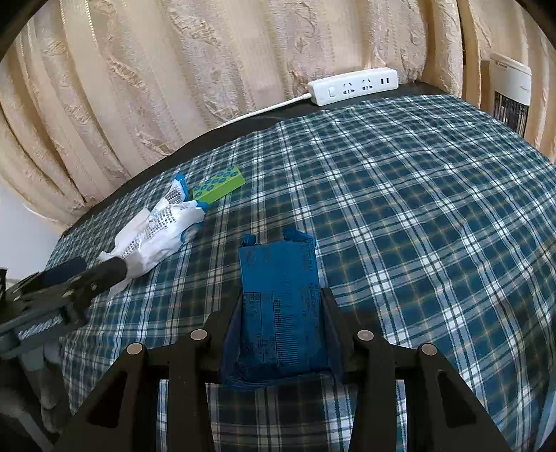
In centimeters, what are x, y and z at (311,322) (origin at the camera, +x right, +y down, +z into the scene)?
(1.7, 4.8, 10.2)

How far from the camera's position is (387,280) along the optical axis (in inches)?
4.70

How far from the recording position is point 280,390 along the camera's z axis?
0.318ft

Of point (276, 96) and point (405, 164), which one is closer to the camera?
point (405, 164)

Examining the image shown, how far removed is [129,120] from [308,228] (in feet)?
1.403

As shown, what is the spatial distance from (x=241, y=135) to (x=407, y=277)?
0.331 meters

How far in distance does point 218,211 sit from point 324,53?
1.119 ft

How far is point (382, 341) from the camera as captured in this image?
0.222ft

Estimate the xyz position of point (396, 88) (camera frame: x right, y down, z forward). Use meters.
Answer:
(0.232, -0.277, 0.330)

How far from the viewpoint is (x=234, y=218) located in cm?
20.7

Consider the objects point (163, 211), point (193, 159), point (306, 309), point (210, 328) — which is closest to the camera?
point (210, 328)

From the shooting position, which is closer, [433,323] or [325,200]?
[433,323]

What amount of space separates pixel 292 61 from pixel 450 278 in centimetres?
39.9

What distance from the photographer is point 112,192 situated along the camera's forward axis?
45.0 cm

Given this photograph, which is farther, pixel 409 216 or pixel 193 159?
pixel 193 159

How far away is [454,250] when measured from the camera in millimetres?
112

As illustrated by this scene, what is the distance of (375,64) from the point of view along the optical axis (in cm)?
31.4

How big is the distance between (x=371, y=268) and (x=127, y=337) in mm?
213

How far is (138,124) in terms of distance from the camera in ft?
1.150

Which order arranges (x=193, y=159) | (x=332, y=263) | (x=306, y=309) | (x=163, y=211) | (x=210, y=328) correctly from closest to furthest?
(x=210, y=328)
(x=306, y=309)
(x=332, y=263)
(x=163, y=211)
(x=193, y=159)

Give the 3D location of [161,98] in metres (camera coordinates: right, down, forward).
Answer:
(-0.219, -0.242, 0.324)

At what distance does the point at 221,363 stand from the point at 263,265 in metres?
0.062

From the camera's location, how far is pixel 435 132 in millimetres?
201
